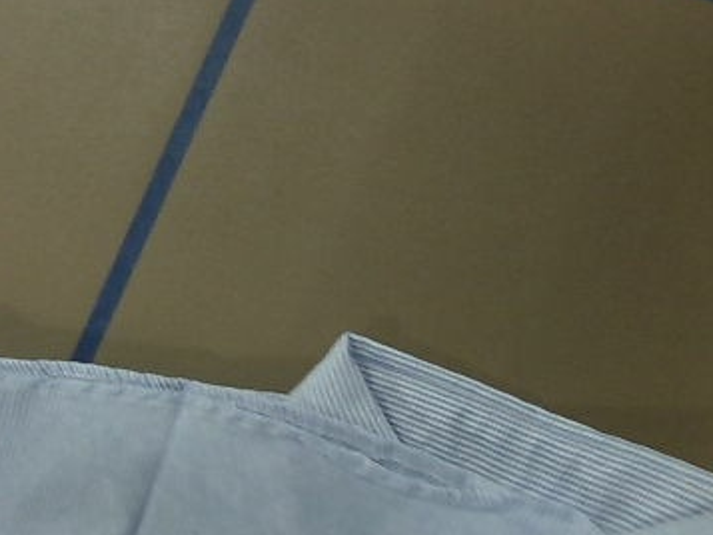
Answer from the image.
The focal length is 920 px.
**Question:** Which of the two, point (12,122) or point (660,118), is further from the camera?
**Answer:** point (12,122)

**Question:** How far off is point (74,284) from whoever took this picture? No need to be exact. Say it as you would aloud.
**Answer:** thirty-nine centimetres

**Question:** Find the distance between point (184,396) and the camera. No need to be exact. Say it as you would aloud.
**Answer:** thirty-six centimetres

